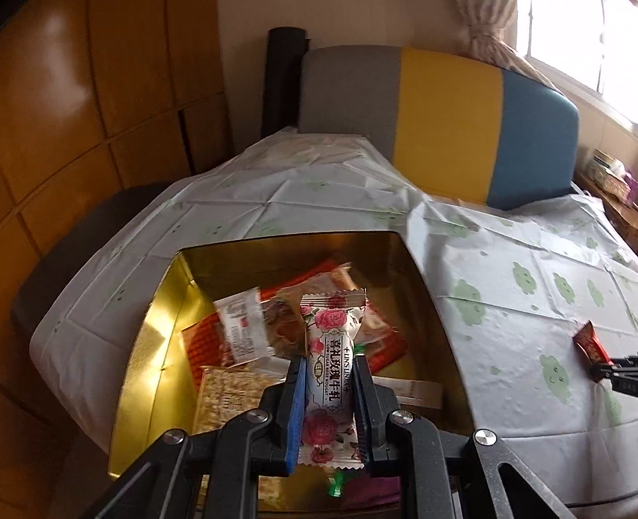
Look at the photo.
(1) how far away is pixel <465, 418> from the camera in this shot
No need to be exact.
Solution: Roughly 15 centimetres from the viewpoint.
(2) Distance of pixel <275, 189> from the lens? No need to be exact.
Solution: Maybe 52 centimetres.
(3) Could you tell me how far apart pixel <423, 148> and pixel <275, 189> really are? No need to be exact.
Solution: ~63 centimetres
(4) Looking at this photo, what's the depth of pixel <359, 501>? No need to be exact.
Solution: Its depth is about 13 centimetres.
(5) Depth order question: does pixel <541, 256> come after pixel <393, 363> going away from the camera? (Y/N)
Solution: Y
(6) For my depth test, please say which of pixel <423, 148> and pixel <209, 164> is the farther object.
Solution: Farther: pixel <209, 164>
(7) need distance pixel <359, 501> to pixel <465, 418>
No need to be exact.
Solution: Estimated: 10 centimetres.
